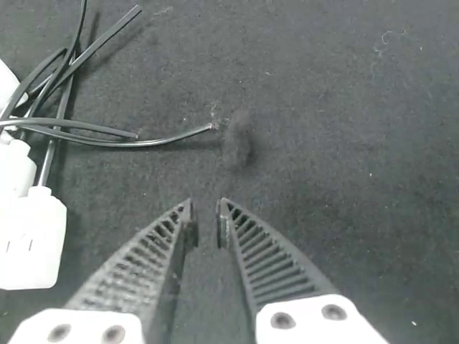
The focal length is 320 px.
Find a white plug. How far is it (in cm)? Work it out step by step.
Location: (34, 218)
Opposite edges: (33, 187), (33, 288)
Apparent span = 288 - 187 = 101 px
Physical span ~ 5.8 cm
Distance = focal length * physical span / apparent span = 320 * 5.8 / 101 = 18.4 cm
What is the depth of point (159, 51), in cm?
24.2
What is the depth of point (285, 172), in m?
0.20
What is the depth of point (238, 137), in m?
0.21
